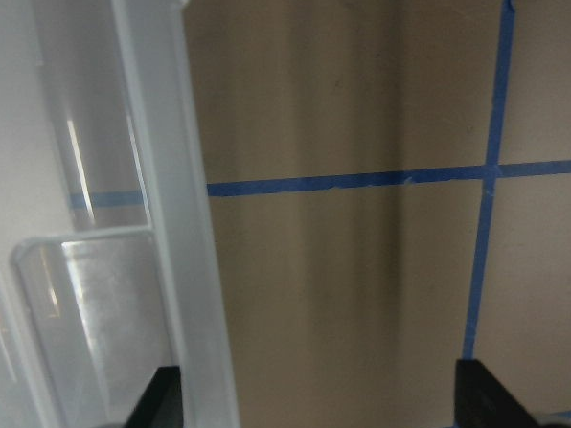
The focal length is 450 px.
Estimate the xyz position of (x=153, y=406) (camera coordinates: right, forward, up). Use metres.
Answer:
(-0.035, 0.119, -0.051)

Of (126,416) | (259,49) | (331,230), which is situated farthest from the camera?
(126,416)

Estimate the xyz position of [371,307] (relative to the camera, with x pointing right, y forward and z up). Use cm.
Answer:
(6.8, 35.2, -7.4)

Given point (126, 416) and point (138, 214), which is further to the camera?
point (126, 416)

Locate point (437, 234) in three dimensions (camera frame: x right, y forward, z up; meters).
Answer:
(0.115, 0.337, -0.015)

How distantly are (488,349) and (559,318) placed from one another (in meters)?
0.066

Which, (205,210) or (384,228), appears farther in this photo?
(384,228)

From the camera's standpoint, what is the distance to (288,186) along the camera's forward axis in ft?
1.019

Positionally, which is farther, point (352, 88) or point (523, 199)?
point (523, 199)

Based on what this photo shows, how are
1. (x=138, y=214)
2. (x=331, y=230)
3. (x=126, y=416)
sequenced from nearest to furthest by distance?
(x=138, y=214)
(x=331, y=230)
(x=126, y=416)

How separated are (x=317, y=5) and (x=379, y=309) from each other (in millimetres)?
226

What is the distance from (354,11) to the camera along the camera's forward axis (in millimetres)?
278

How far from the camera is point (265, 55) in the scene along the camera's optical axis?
28.1cm

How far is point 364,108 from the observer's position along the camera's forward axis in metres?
0.299

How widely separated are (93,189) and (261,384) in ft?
0.659

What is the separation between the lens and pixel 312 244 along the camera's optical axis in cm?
32.8

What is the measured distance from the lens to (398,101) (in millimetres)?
301

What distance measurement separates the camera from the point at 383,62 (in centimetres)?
29.1

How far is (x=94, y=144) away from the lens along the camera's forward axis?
285mm

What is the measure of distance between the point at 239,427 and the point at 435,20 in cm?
34.4

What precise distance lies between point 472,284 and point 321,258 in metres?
0.127

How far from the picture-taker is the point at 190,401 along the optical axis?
360 millimetres

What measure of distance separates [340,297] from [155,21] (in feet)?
0.757
